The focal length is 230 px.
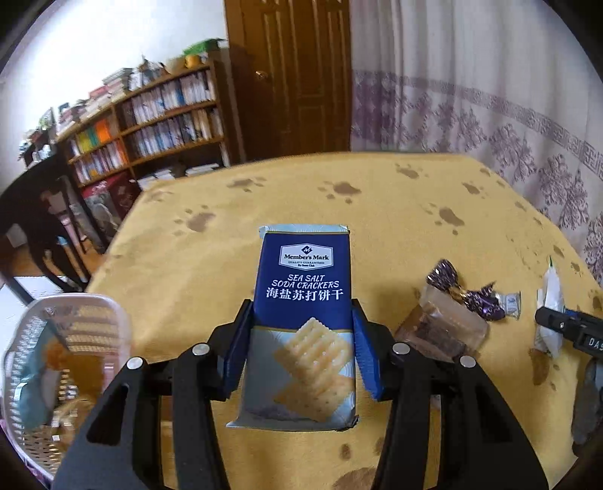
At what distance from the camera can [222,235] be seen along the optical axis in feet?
0.913

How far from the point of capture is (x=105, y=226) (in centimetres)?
129.6

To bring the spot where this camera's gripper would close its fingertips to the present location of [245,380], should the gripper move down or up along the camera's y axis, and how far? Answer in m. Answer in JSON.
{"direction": "down", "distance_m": 0.021}

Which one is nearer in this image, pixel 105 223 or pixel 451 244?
pixel 451 244

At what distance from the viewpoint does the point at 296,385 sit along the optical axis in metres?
0.086

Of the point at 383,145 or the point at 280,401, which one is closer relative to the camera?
the point at 280,401

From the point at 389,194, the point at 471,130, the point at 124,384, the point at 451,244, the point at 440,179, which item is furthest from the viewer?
the point at 471,130

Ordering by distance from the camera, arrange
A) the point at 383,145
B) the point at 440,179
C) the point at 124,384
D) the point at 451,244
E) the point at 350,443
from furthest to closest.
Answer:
the point at 383,145 → the point at 440,179 → the point at 451,244 → the point at 350,443 → the point at 124,384

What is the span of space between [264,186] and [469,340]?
346mm

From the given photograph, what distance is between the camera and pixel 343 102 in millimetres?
1399

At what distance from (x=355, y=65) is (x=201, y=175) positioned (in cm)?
125.5

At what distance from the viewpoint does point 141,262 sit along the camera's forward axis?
24.5cm

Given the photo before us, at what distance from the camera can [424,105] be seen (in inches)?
30.88

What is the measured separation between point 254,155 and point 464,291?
1.715 m

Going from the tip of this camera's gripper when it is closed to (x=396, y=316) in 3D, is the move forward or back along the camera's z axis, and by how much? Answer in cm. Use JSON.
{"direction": "forward", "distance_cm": 5.8}

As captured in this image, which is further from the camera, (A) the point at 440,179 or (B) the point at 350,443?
(A) the point at 440,179

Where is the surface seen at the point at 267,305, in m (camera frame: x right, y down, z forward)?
(-0.015, 0.028, 0.109)

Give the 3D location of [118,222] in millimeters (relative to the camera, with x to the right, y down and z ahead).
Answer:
(-1318, -178, 1309)

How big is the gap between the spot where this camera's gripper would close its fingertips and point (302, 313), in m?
0.024

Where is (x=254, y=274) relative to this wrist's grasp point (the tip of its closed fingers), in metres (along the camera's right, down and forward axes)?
(-0.046, -0.007, 0.104)

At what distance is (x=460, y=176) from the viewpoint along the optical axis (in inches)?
14.94

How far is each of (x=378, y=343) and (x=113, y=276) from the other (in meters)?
0.302

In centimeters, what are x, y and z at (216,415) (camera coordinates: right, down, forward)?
(-6.2, 12.6, 13.1)

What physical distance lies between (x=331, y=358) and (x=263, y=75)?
5.540 feet

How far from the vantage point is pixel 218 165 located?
152.0 cm

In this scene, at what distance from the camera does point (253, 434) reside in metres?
0.122

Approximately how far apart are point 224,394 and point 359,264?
0.198 m
